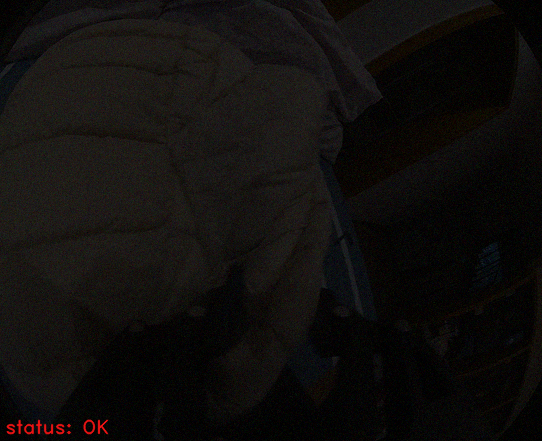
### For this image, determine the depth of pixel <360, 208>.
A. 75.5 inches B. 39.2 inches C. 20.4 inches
A.

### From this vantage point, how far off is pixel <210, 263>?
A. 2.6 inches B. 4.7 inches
B.

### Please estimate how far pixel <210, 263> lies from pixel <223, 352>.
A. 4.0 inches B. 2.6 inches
B.

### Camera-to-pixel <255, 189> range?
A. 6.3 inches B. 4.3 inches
B.

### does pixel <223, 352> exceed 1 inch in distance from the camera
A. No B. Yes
B.

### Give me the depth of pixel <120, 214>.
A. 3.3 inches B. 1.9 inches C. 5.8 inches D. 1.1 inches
A.

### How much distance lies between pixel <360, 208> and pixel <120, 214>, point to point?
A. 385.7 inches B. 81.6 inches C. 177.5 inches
B.

